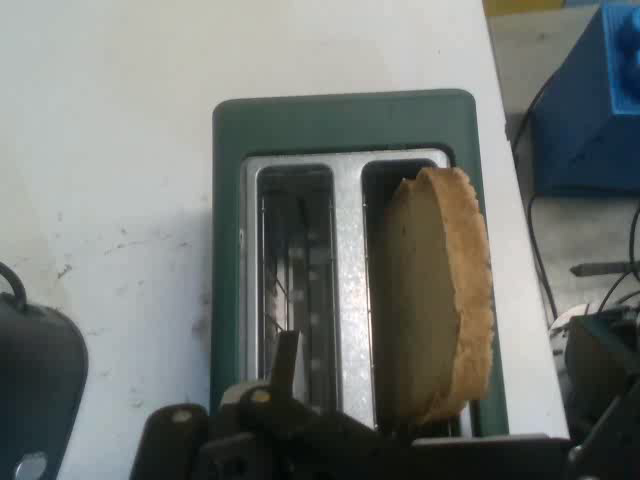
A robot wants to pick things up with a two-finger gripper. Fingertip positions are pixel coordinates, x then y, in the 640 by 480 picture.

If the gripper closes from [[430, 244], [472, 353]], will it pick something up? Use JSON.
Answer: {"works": false, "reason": "too_narrow"}

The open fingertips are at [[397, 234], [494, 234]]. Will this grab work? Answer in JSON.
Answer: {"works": true}

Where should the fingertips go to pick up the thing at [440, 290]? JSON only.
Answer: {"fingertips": [[398, 289], [502, 287]]}

